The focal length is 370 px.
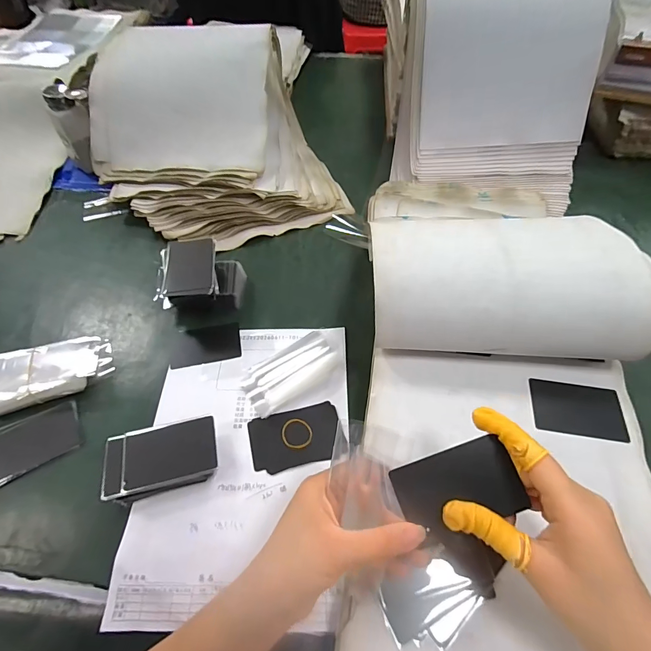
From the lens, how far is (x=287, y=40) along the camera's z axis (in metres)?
0.870

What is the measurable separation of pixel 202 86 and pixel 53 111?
0.800 ft

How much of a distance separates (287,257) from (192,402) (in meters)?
0.246

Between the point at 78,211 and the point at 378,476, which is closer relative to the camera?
the point at 378,476

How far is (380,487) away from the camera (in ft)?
0.883

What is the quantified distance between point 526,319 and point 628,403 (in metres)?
0.139

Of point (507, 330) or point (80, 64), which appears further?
point (80, 64)

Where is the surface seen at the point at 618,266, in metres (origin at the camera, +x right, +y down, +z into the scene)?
(0.270, -0.055, 0.343)

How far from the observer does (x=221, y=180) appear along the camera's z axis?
57.6 cm

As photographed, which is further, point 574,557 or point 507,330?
point 507,330

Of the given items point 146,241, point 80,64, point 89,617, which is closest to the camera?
point 89,617

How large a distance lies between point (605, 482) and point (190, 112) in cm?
71.4

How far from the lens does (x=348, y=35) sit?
193.1 centimetres

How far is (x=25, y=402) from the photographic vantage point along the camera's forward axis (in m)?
0.404

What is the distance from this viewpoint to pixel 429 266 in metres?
0.357

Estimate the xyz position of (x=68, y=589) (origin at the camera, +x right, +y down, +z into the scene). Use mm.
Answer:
(-226, 233, 327)

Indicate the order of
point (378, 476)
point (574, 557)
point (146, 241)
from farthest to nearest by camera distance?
point (146, 241), point (378, 476), point (574, 557)

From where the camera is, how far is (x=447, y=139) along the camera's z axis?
0.592m

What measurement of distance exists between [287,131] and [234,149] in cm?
11.6

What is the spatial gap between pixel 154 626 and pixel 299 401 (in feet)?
0.739

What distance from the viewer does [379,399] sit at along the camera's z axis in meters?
0.371

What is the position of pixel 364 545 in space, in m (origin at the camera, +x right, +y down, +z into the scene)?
(0.025, 0.144, 0.244)

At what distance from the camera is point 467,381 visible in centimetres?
37.6
